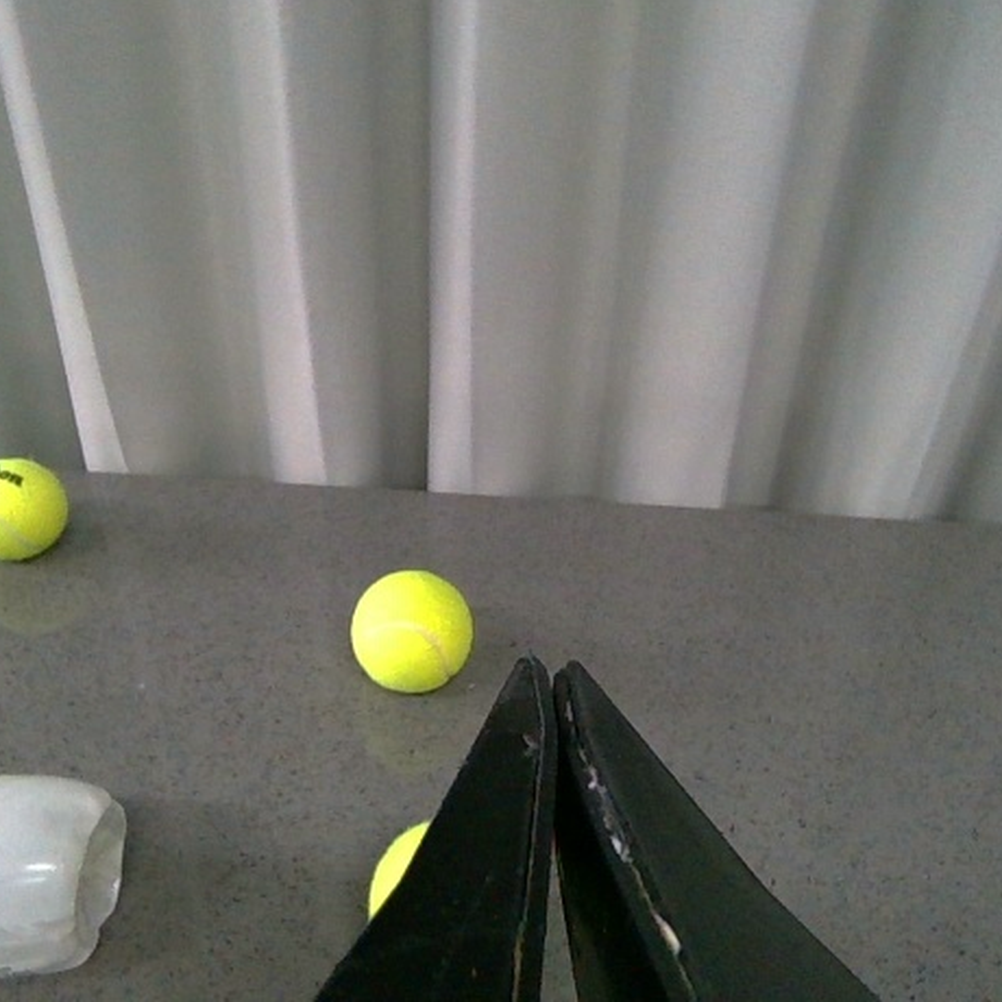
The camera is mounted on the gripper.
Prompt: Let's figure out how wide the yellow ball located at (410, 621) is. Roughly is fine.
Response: Maybe 7 cm.

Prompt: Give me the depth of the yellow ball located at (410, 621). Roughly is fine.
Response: Close to 47 cm.

